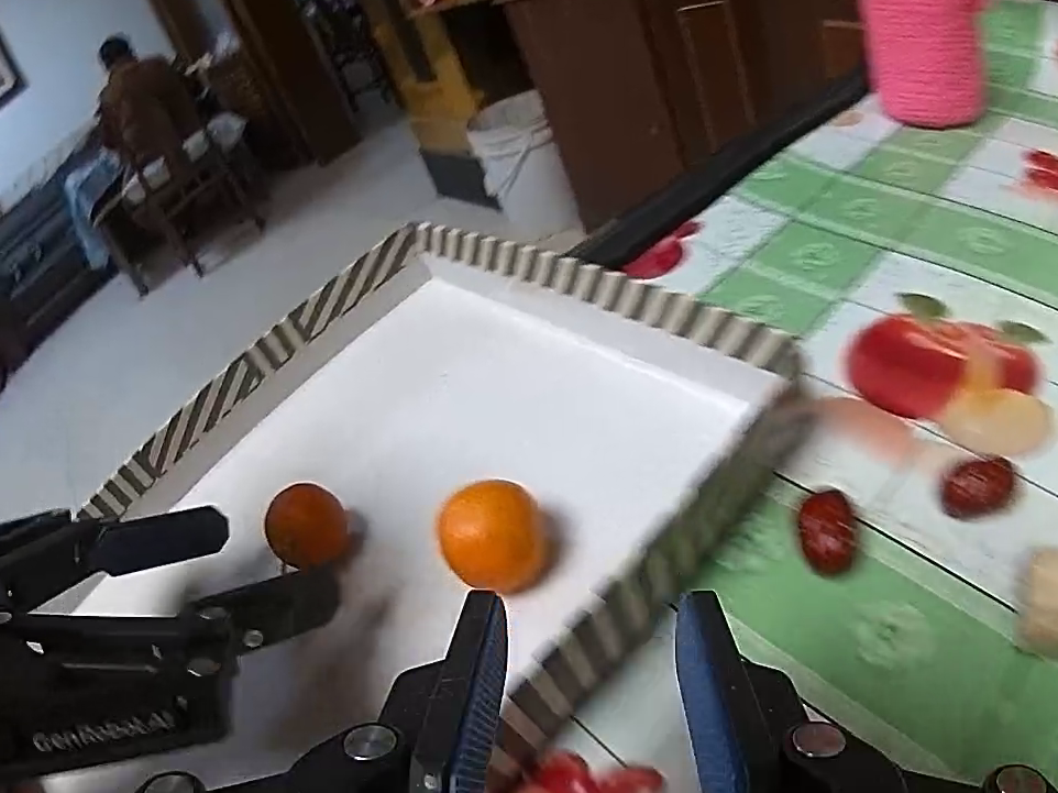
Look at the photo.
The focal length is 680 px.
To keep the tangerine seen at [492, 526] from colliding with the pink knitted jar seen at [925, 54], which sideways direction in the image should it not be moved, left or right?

right

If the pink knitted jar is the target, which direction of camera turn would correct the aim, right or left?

right

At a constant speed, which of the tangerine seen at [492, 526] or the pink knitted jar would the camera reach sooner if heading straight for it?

the tangerine

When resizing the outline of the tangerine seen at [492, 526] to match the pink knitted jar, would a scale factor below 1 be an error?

yes

